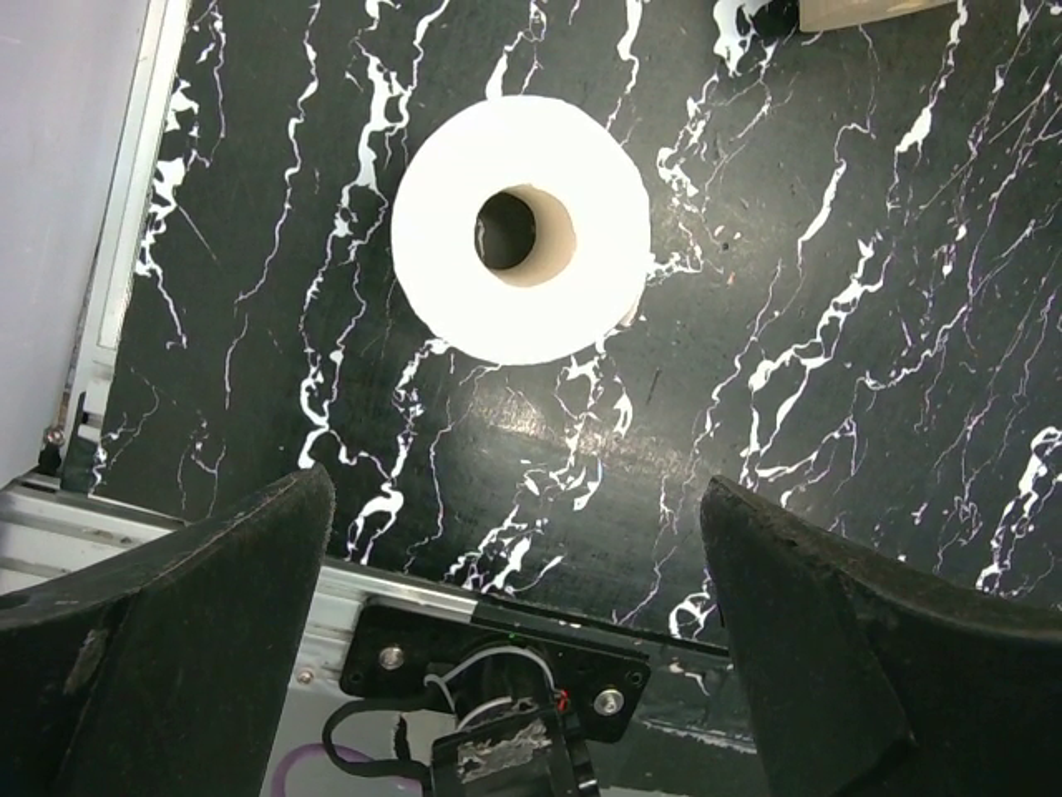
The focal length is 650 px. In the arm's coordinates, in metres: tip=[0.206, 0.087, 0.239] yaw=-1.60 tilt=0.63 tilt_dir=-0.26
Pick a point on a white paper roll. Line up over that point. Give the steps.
White paper roll: pixel (533, 148)
Spot straight below the gripper: (453, 335)
Error right in the picture ≈ 0.026 m
Error up in the picture ≈ 0.088 m
Picture right, in the arm's axes = (cos(yaw), sin(yaw)) = (cos(-1.60), sin(-1.60)) = (-0.029, -1.000)
Picture up, in the arm's axes = (-sin(yaw), cos(yaw)) = (1.000, -0.029)
Move = error right × picture right + error up × picture up = 0.026 × (-0.029, -1.000) + 0.088 × (1.000, -0.029) = (0.087, -0.029) m
New position = tip + move = (0.206, 0.087) + (0.087, -0.029) = (0.293, 0.058) m
Distance to move = √(0.087² + (-0.029)²) = 0.092 m
Lined up before the move (within 0.02 m)? 0.092 ≥ 0.02, so no
